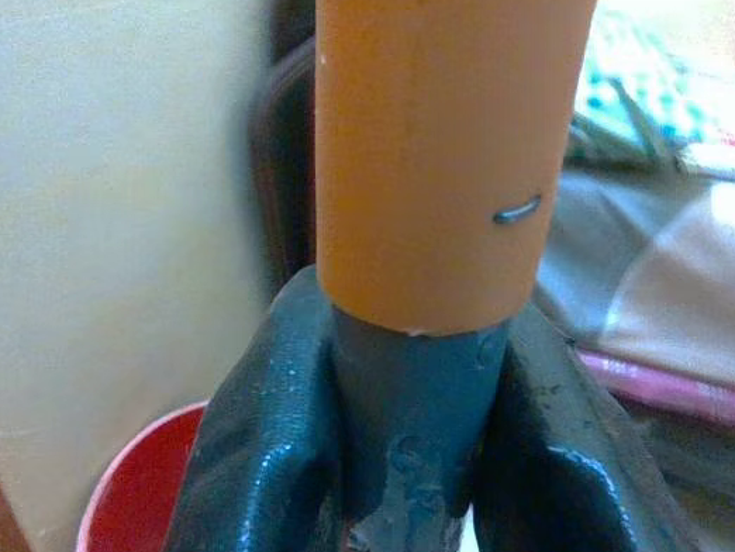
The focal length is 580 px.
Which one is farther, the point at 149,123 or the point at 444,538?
the point at 149,123

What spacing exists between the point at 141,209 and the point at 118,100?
0.378 ft

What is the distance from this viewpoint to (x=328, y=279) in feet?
0.200

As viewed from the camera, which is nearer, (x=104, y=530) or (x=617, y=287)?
(x=104, y=530)

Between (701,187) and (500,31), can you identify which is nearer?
(500,31)

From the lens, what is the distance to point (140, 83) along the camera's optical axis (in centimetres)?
53.8

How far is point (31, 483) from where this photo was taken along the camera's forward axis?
0.542 meters

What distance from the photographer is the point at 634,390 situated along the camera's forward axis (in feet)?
2.482

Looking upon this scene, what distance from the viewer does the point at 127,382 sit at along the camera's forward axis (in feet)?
2.103

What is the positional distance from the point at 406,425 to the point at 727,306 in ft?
2.449

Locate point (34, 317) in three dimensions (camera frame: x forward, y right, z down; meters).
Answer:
(0.494, -0.293, 0.037)

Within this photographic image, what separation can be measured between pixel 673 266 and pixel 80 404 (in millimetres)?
677

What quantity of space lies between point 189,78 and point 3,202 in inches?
9.73

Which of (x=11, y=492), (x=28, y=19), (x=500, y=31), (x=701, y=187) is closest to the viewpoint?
(x=500, y=31)

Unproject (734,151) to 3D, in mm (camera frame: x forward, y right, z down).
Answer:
(699, 440, -150)

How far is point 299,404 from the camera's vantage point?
63 millimetres

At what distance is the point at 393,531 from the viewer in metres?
0.075

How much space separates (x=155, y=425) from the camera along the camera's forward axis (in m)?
0.650

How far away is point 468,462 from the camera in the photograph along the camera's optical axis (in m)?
0.071

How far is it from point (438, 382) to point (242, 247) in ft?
2.553

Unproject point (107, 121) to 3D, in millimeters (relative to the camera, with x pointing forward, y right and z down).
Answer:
(514, -240, -142)

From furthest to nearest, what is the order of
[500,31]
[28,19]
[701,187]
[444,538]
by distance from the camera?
1. [701,187]
2. [28,19]
3. [444,538]
4. [500,31]

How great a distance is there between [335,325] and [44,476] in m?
0.615
